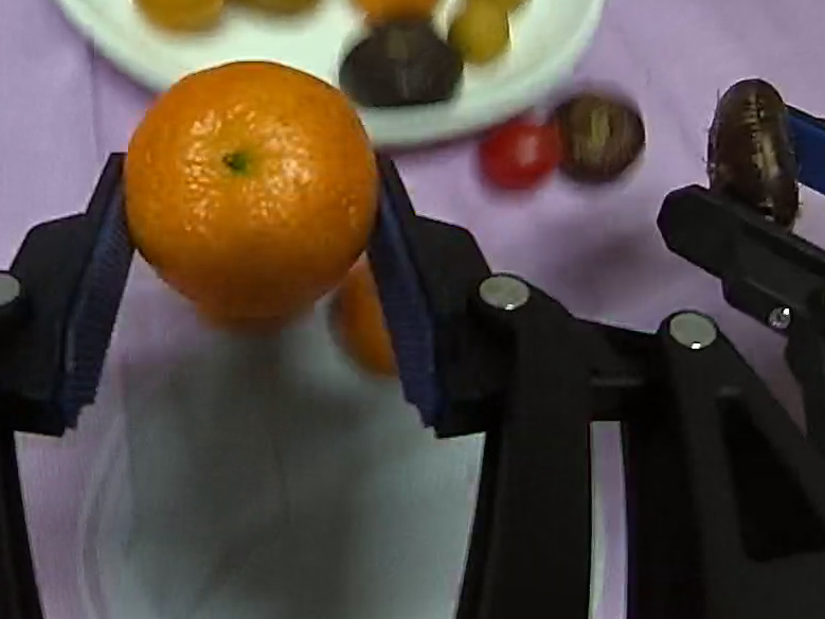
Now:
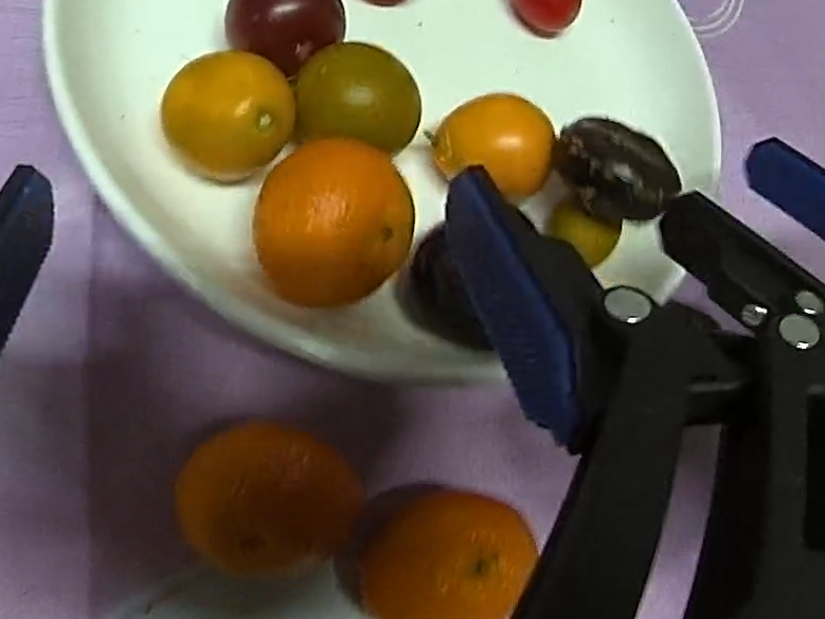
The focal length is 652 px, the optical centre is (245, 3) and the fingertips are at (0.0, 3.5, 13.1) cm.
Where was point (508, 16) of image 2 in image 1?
out of view
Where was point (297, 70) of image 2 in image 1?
out of view
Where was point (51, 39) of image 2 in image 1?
out of view
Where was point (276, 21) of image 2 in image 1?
out of view
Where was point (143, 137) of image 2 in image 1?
[123, 12]
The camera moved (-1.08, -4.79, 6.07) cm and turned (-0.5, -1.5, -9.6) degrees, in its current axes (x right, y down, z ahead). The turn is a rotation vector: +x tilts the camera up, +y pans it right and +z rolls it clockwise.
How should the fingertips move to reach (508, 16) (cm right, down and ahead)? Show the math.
Same point in image 1: out of view, so can't triangulate
Depth ≈ 25.9 cm
Right of the camera ≈ 11.1 cm
Down from the camera ≈ 0.6 cm
Offset = (right, down, depth) - fingertips = (11.1, 0.6, 25.9) - (0.0, 3.5, 13.1) = (11.1, -2.9, 12.8) cm
Between the fingers? no
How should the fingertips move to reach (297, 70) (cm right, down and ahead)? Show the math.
Same point in image 1: out of view, so can't triangulate
Depth ≈ 20.0 cm
Right of the camera = (x - centre x) * depth / focal length = (297 - 245) * 20.0 / 652 = 1.6 cm
Down from the camera = (y - centre y) * depth / focal length = (70 - 3) * 20.0 / 652 = 2.1 cm
Offset = (right, down, depth) - fingertips = (1.6, 2.1, 20.0) - (0.0, 3.5, 13.1) = (1.6, -1.4, 6.9) cm
Between the fingers? no
